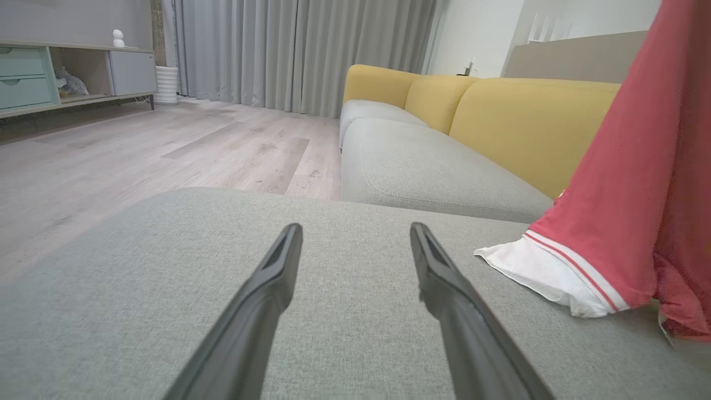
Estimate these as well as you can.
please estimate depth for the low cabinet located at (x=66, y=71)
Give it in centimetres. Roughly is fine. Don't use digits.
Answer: one hundred eighty-four centimetres
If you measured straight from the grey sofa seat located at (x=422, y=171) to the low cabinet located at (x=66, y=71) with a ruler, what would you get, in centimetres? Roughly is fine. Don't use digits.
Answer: two hundred seventy-two centimetres
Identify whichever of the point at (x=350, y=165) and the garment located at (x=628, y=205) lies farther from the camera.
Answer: the point at (x=350, y=165)
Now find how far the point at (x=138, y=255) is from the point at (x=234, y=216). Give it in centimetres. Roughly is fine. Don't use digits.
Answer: eleven centimetres
